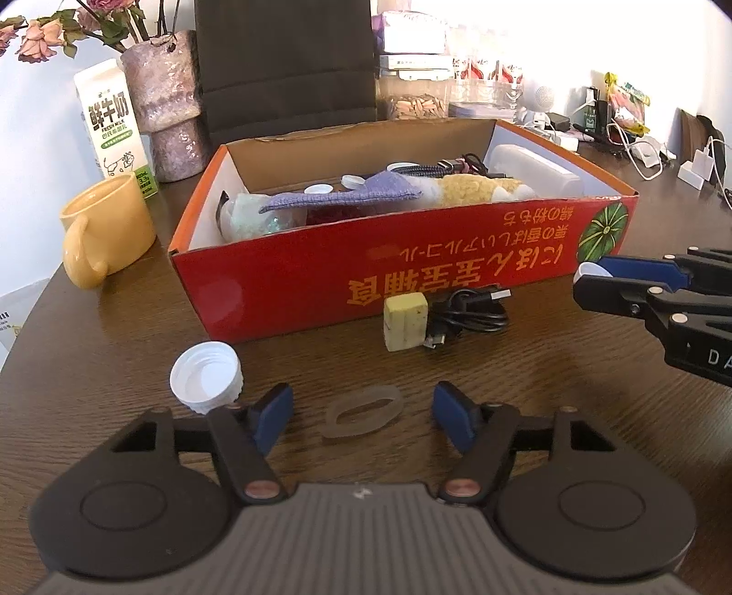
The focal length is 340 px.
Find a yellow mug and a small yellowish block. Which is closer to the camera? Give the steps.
Yellow mug: at (108, 222), depth: about 24.7 cm
Small yellowish block: at (405, 312), depth: about 17.3 cm
Depths: 17.3 < 24.7
Answer: small yellowish block
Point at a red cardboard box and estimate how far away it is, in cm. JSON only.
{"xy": [306, 278], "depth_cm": 17.8}
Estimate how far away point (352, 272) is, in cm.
18.3
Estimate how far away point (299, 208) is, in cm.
21.0
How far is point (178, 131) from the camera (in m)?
0.419
